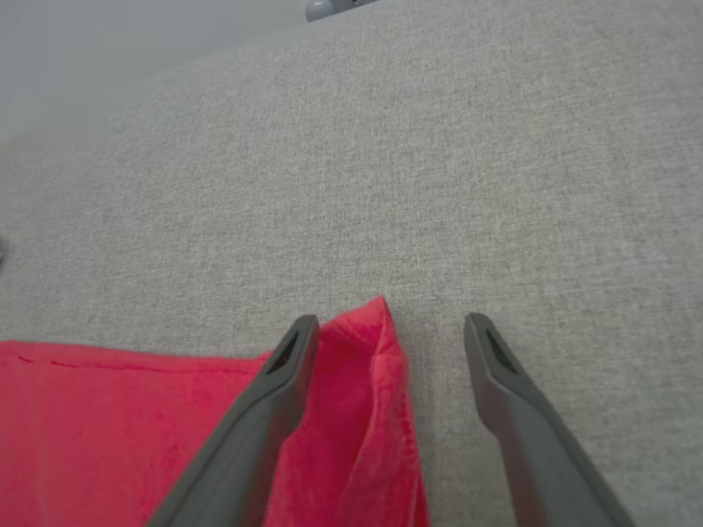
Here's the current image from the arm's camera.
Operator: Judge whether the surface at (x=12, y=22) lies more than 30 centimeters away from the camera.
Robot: Yes
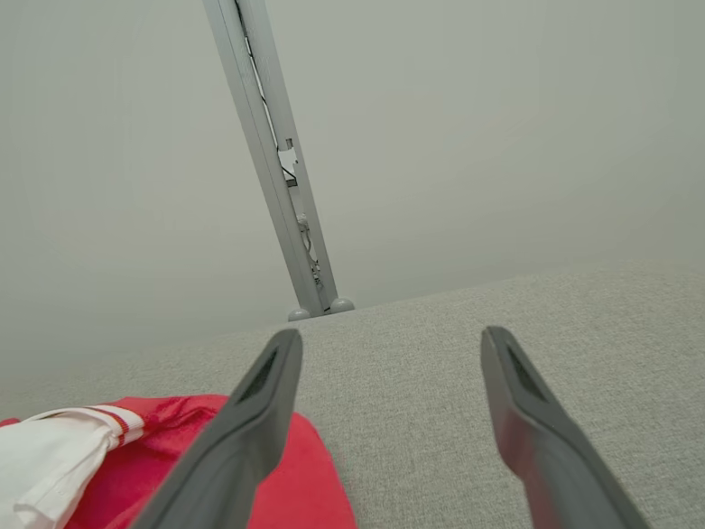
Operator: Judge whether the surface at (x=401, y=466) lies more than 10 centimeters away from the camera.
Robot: Yes
